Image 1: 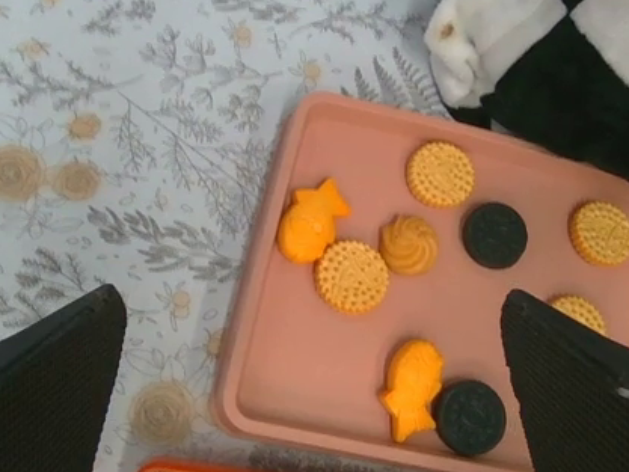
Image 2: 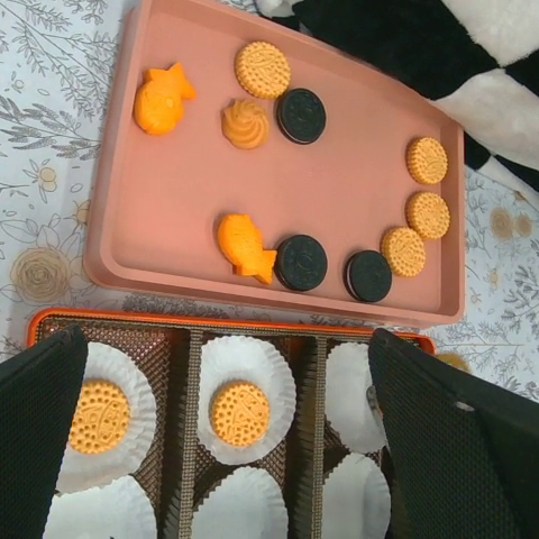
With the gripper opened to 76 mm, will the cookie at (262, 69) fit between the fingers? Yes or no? yes
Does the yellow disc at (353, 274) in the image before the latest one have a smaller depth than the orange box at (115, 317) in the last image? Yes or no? no
